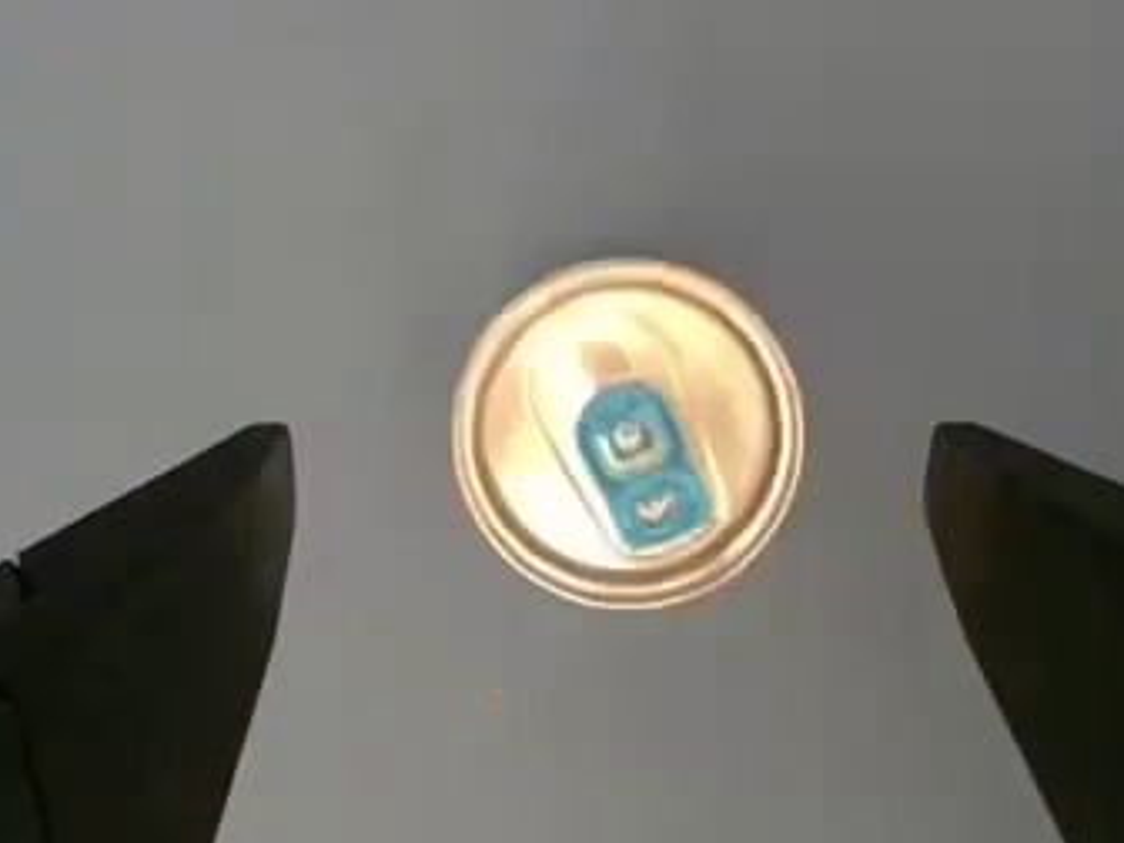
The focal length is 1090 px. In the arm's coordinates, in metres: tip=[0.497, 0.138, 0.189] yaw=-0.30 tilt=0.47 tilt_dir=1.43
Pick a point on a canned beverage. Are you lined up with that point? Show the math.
Canned beverage: pixel (630, 436)
Spot straight below the gripper: (609, 452)
Gap right in the picture ≈ 0.003 m
Gap up in the picture ≈ 0.002 m
Picture right, in the arm's axes = (cos(yaw), sin(yaw)) = (cos(-0.30), sin(-0.30)) = (0.955, -0.296)
Picture up, in the arm's axes = (-sin(yaw), cos(yaw)) = (0.296, 0.955)
Move = gap right × picture right + gap up × picture up = 0.003 × (0.955, -0.296) + 0.002 × (0.296, 0.955) = (0.003, 0.001) m
Target = tip + move = (0.497, 0.138) + (0.003, 0.001) = (0.500, 0.139) m
Distance to move = √(0.003² + 0.001²) = 0.003 m
Lined up (within 0.02 m)? 0.003 < 0.02, so yes
